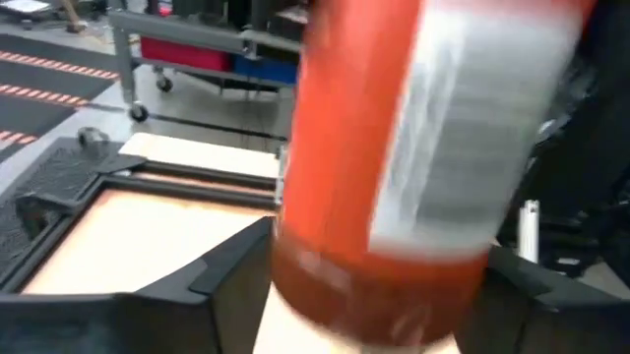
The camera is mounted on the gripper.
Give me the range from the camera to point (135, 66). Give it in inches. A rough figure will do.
83 in
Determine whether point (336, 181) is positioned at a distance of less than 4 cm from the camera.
no
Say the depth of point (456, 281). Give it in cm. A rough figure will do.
7 cm
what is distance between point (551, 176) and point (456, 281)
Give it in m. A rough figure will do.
0.62 m
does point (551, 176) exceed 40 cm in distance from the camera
yes
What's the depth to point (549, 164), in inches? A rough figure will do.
21 in
